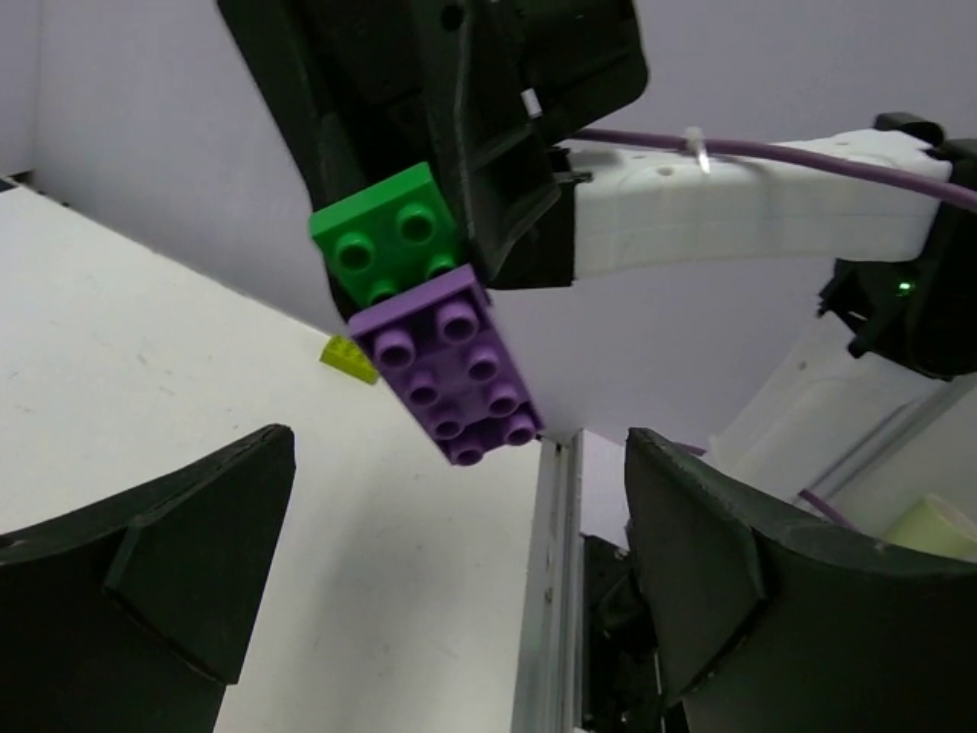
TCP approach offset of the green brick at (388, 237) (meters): 0.034
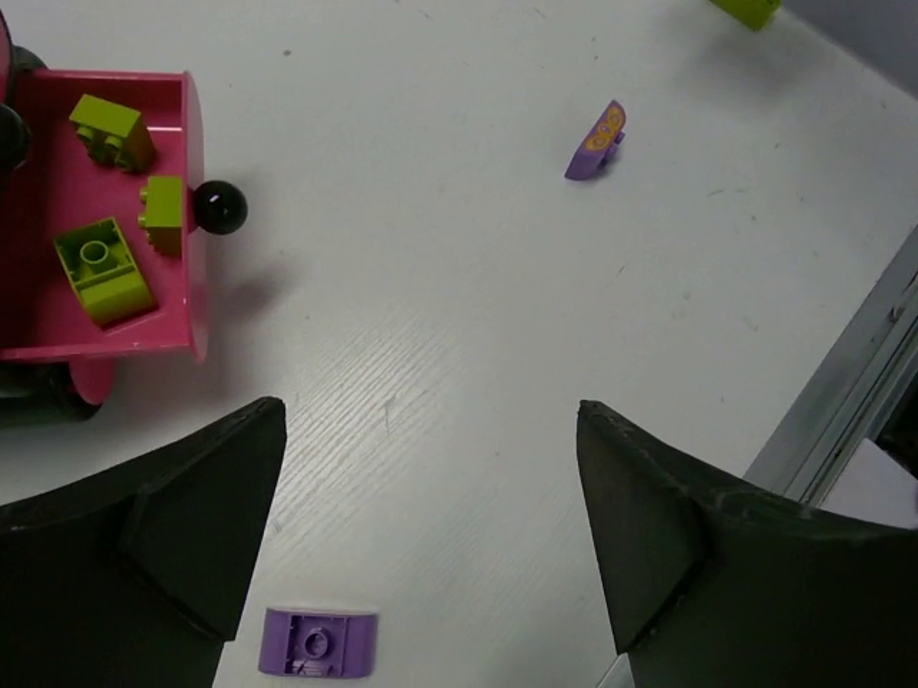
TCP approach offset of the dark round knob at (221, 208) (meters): 0.172
